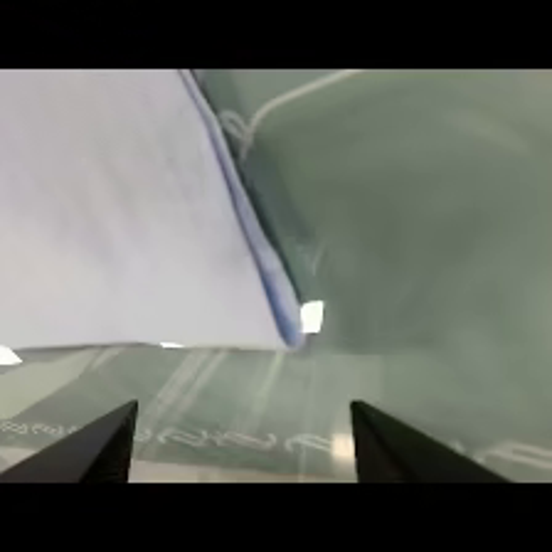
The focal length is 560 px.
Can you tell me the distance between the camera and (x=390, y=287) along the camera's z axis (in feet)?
0.539

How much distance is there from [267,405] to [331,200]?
0.337ft

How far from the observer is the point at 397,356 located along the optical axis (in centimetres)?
18.0

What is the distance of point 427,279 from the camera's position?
0.157m

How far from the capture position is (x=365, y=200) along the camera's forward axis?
15.0 cm

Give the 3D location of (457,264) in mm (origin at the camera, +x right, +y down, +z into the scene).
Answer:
(58, -11, 150)

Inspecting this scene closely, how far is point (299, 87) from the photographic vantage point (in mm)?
138

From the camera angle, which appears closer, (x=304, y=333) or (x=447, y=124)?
(x=447, y=124)

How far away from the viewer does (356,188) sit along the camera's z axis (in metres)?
0.149

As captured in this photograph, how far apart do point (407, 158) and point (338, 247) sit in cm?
3.4

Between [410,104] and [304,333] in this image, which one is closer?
[410,104]

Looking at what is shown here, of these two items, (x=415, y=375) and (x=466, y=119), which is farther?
(x=415, y=375)

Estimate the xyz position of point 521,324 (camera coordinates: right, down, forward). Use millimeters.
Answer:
(76, 5, 153)

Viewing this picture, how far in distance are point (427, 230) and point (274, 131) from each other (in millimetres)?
48

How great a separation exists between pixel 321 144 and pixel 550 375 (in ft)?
0.299

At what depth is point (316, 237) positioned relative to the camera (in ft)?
0.541

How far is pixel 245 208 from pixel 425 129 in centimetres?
5.7

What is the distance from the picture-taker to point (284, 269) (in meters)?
0.179

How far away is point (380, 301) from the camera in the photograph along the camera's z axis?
0.556 feet

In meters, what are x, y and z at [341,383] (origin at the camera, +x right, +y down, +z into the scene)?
(0.036, 0.027, 0.201)

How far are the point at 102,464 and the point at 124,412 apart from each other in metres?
0.026
